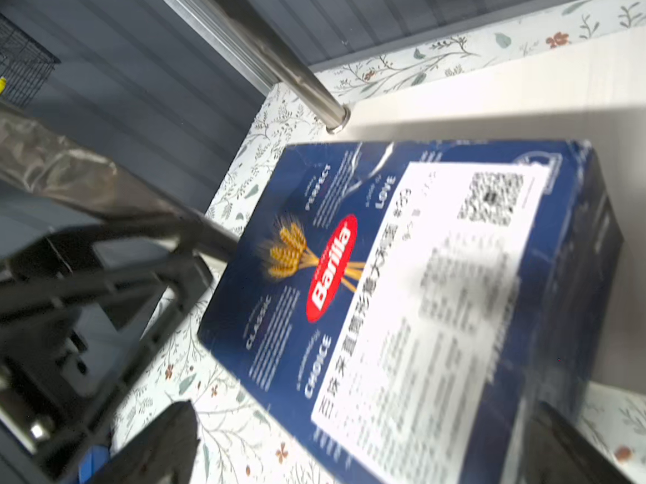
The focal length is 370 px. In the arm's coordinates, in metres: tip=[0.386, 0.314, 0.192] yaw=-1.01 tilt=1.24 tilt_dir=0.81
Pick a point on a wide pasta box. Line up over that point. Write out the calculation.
Wide pasta box: pixel (406, 310)
Going straight down, the gripper lands at: (427, 446)
Error right in the picture: about 0.000 m
Error up in the picture: about 0.043 m
Picture right, in the arm's axes = (cos(yaw), sin(yaw)) = (cos(-1.01), sin(-1.01)) = (0.532, -0.847)
Picture up, in the arm's axes = (-sin(yaw), cos(yaw)) = (0.847, 0.532)
Move = error right * picture right + error up * picture up = 0.000 * (0.532, -0.847) + 0.043 * (0.847, 0.532) = (0.036, 0.023) m
Target = tip + move = (0.386, 0.314) + (0.036, 0.023) = (0.422, 0.337) m
Distance to move = sqrt(0.036^2 + 0.023^2) = 0.043 m
Lined up before the move (within 0.02 m)? 0.043 >= 0.02, so no
